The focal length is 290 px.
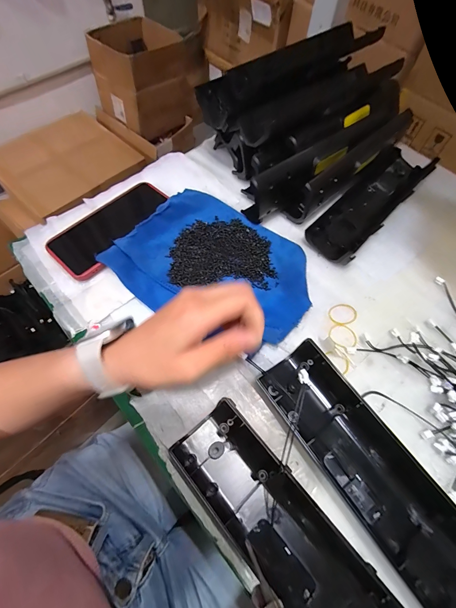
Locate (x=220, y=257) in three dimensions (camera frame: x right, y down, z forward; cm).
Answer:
(-1.0, -5.8, 35.9)

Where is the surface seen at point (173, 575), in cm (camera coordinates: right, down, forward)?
(-7.0, 35.0, 37.0)

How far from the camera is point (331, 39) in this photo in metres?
0.423

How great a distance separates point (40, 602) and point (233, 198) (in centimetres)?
45.5

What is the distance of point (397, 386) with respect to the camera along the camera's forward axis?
0.305m

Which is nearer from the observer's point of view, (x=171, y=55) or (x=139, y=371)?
(x=139, y=371)

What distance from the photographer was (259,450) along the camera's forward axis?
1.010ft

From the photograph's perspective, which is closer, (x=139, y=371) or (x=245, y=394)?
(x=139, y=371)

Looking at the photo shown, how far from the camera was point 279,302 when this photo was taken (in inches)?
13.11

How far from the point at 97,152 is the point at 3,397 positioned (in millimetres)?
1605

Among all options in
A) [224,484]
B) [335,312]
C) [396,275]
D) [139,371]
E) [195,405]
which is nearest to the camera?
[139,371]

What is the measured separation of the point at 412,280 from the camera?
36.6cm

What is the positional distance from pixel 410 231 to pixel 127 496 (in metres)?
0.541

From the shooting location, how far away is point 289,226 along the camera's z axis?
400 mm

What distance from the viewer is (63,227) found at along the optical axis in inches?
14.59

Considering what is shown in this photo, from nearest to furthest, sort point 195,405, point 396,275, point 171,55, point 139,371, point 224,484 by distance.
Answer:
point 139,371 < point 224,484 < point 195,405 < point 396,275 < point 171,55

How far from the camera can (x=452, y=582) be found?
23.1cm

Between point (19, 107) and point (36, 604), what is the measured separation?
5.544 feet

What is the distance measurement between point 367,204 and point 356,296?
0.519 feet

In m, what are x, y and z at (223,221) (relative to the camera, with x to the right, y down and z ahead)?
(-0.006, -0.112, 0.392)

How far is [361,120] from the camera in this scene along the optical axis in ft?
1.278

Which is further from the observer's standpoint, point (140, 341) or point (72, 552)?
point (72, 552)

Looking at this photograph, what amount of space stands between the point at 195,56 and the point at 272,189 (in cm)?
143.7
